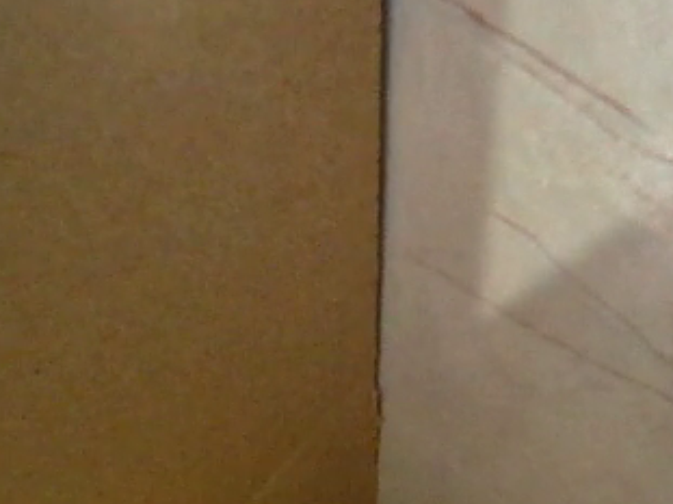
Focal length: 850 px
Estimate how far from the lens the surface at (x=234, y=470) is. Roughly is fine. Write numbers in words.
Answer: seven centimetres
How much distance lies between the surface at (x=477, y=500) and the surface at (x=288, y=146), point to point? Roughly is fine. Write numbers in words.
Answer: three centimetres
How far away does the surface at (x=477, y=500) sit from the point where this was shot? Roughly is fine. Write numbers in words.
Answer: seven centimetres
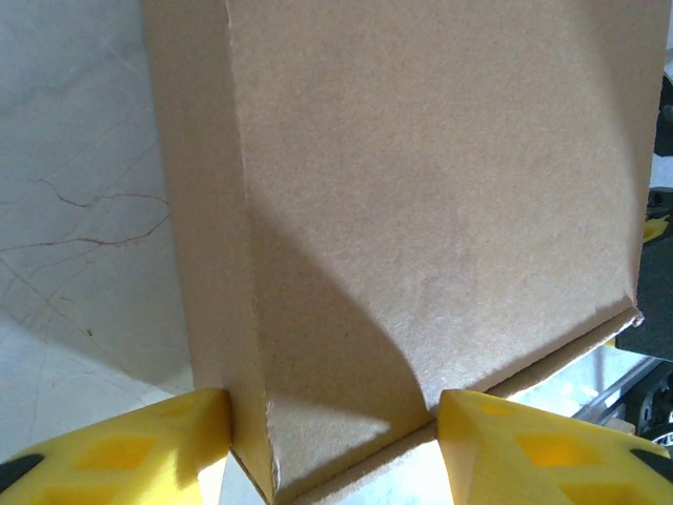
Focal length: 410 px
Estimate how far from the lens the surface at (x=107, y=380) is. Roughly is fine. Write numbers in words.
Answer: ten centimetres
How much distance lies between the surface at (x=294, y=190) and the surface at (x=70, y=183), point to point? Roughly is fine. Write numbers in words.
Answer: five centimetres
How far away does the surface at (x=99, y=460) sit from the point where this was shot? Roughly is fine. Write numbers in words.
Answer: seven centimetres
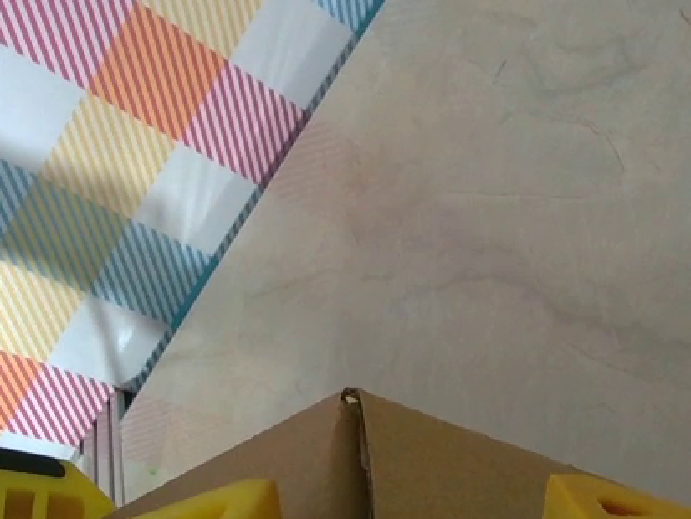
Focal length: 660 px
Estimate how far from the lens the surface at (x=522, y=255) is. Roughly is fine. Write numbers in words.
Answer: thirty-one centimetres
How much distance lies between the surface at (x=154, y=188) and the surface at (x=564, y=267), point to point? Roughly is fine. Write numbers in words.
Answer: forty-five centimetres
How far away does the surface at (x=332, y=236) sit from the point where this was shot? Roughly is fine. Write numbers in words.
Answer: forty-seven centimetres
